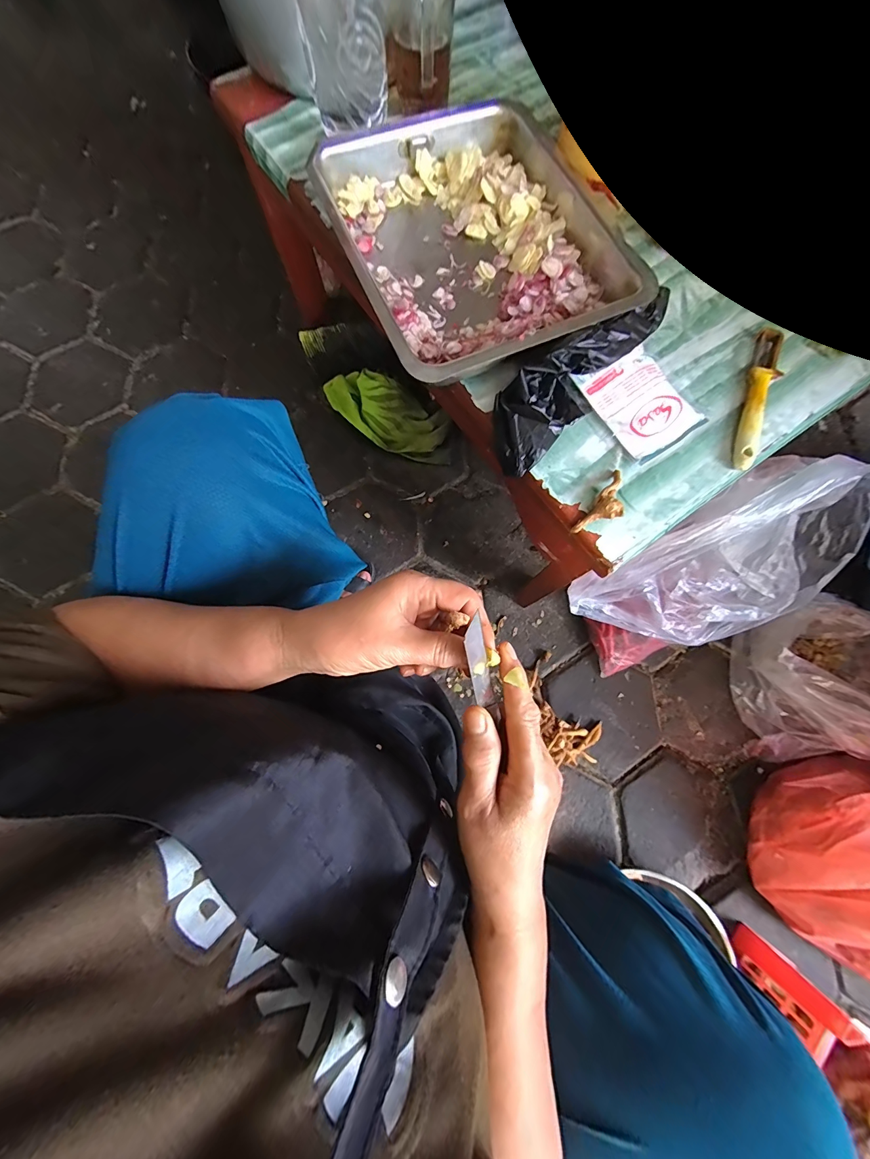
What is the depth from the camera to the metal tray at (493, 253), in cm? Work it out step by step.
Edge pixels: (429, 112), (537, 346)
True size across the line of sight ≈ 27.6 cm
Size in the image = √((537 - 429)² + (346 - 112)²) = 258 px
Focal length ≈ 370 px
Distance = focal length · true size / size in the image = 370 · 27.6 / 258 = 39.6 cm
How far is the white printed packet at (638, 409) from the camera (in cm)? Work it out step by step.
Edge pixels: (610, 365), (673, 445)
True size across the line of sight ≈ 10.3 cm
Size in the image = √((673 - 610)² + (445 - 365)²) = 102 px
Distance = focal length · true size / size in the image = 370 · 10.3 / 102 = 37.4 cm
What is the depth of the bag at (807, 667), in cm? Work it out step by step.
Edge pixels: (820, 593), (820, 755)
True size across the line of sight ≈ 26.2 cm
Size in the image = 755 - 593 = 162 px
Distance = focal length · true size / size in the image = 370 · 26.2 / 162 = 59.8 cm
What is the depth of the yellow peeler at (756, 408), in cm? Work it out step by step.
Edge pixels: (777, 330), (736, 469)
True size across the line of sight ≈ 15.1 cm
Size in the image = √((777 - 736)² + (469 - 330)²) = 145 px
Distance = focal length · true size / size in the image = 370 · 15.1 / 145 = 38.5 cm
